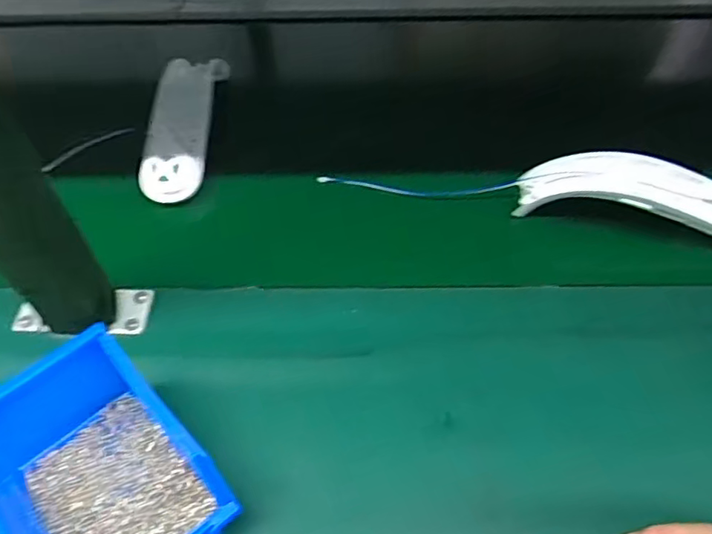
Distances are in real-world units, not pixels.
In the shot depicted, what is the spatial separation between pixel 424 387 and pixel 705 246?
11.07 inches

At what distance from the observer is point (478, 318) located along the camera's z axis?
0.451 metres

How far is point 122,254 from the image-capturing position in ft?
1.805

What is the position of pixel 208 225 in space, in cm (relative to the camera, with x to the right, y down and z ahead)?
(-14.3, -4.0, 55.7)

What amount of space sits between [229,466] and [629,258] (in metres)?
0.415

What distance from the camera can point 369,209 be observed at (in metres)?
0.563

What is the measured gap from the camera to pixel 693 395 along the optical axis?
1.651ft

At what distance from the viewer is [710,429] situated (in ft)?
1.633

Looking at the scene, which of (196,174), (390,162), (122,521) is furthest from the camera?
(390,162)

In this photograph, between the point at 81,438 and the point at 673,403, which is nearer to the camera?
the point at 81,438

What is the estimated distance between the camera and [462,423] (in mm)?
405

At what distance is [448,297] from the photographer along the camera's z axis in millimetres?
457

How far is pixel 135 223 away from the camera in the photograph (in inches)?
21.61

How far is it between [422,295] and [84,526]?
282 millimetres

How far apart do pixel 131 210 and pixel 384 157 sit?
17.87 inches

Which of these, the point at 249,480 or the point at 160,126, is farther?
the point at 160,126

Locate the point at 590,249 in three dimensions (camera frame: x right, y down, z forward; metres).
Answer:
(0.233, -0.017, 0.576)

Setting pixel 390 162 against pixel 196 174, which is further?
pixel 390 162

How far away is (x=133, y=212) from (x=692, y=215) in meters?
0.495

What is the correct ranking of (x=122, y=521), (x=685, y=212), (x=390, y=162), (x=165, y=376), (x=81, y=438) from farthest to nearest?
(x=390, y=162) → (x=685, y=212) → (x=165, y=376) → (x=81, y=438) → (x=122, y=521)

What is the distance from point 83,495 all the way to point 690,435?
49.7 cm

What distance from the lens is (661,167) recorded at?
478mm

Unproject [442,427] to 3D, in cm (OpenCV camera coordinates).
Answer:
(6.1, 11.3, 40.1)
